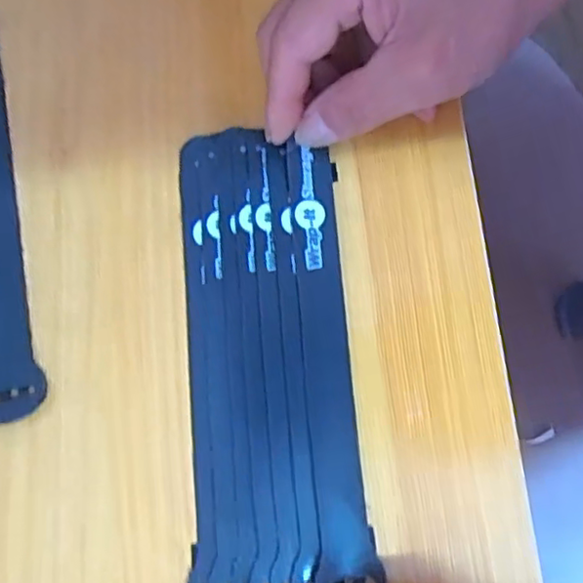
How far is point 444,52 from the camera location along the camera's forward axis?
22.6 cm

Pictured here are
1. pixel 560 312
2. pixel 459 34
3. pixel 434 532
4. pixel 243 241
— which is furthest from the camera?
pixel 560 312

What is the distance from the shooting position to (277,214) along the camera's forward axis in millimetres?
277

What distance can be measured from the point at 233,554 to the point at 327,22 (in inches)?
8.09

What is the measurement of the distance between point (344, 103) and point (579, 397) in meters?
0.562

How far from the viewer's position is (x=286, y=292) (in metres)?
0.269

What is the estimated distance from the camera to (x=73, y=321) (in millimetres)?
278

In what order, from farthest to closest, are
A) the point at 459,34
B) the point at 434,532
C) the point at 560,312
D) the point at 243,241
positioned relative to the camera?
the point at 560,312 > the point at 243,241 > the point at 434,532 > the point at 459,34

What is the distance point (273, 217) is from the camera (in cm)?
27.7

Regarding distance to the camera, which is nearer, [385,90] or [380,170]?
[385,90]

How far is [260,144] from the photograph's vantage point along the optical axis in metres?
0.284

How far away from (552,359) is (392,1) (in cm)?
56.6

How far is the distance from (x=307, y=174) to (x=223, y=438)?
0.388ft

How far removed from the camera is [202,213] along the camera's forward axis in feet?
0.923

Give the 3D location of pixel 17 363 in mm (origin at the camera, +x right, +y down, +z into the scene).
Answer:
(-115, 30, 275)

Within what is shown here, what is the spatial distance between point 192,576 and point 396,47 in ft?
0.714

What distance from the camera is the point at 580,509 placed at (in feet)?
2.376

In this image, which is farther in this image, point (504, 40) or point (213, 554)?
point (213, 554)

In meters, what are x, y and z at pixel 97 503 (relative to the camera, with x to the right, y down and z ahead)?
(-0.080, 0.088, 0.272)

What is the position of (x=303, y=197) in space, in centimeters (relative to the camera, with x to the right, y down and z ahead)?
(0.5, -4.1, 27.5)

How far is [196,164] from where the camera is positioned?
0.942 feet

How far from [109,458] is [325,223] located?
0.438 feet

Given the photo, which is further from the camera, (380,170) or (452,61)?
(380,170)
